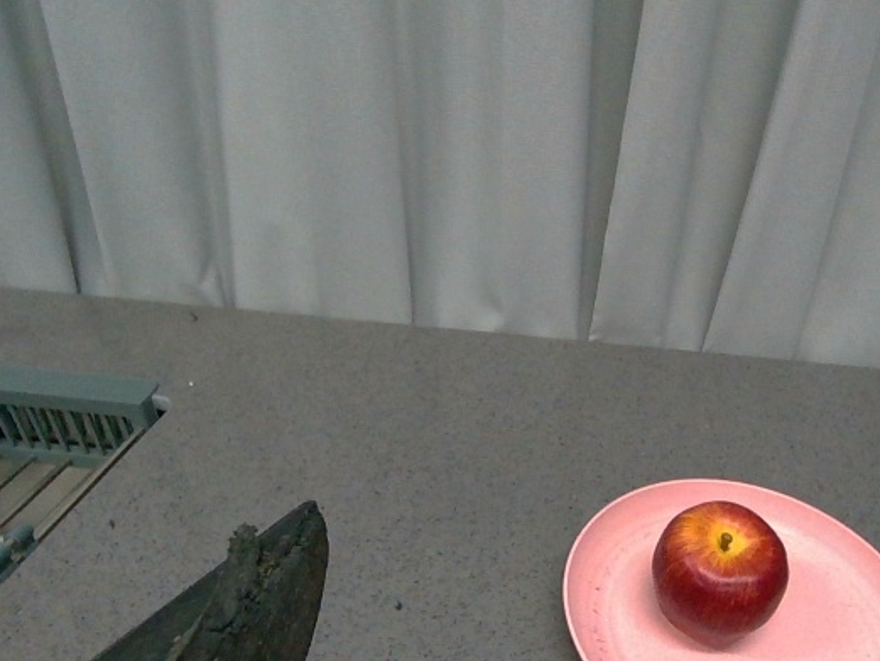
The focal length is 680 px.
The width of the apple at 718,572 is eight centimetres.
The segment joining the apple at 718,572 and the grey grille at 66,418 has a length of sixty-one centimetres.
